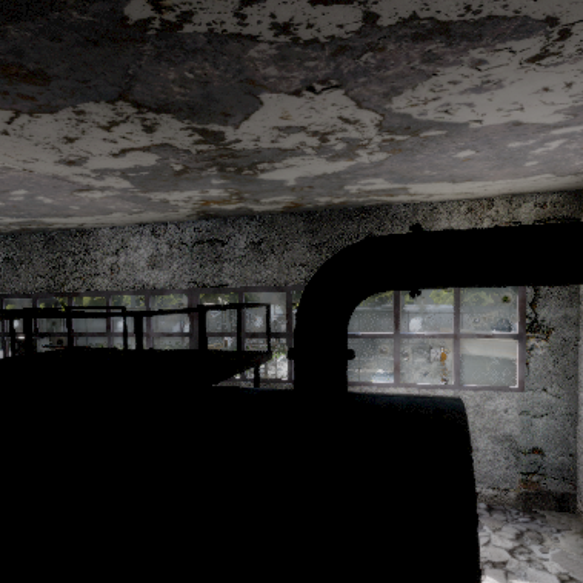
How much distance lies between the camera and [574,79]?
17.3 feet

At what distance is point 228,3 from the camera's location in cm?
363

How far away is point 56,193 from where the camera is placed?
9281 millimetres

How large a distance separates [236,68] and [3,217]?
31.6 ft

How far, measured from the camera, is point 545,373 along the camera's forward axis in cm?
1103

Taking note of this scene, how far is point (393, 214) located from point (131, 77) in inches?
320

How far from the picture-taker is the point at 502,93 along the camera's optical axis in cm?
553

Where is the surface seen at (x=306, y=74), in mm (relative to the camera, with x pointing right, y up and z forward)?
(120, 2018, 4822)

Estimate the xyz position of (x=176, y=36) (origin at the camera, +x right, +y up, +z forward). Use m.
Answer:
(-0.93, 2.01, 4.00)

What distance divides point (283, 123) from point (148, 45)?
2271 mm

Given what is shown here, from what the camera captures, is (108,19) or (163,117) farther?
(163,117)

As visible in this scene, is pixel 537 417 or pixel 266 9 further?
pixel 537 417

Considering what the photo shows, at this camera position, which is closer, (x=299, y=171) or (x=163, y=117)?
(x=163, y=117)

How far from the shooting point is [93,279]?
13890 millimetres

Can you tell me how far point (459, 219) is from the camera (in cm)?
1150

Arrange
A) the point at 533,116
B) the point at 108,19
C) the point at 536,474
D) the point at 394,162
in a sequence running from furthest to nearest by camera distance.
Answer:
the point at 536,474 > the point at 394,162 > the point at 533,116 > the point at 108,19

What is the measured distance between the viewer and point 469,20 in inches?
160

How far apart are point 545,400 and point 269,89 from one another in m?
9.32

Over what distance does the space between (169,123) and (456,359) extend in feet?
27.6

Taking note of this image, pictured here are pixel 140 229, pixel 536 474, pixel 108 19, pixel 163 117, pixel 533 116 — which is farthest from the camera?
pixel 140 229

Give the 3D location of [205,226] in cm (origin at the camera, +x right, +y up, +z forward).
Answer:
(-232, 167, 1303)

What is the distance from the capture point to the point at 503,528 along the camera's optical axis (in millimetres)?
9900

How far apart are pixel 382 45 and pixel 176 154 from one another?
146 inches
